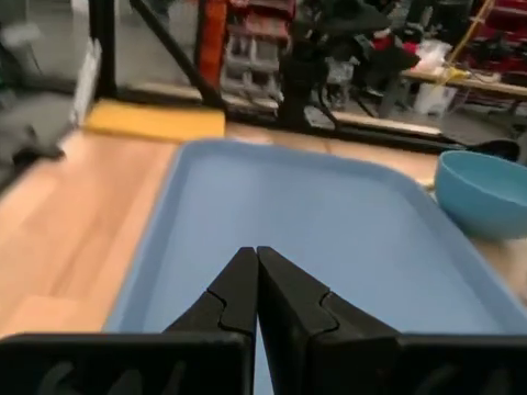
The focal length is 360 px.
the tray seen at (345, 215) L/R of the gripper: right
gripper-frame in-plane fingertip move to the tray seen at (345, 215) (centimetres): right: 14.9 and down: 12.3
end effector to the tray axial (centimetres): 32.0
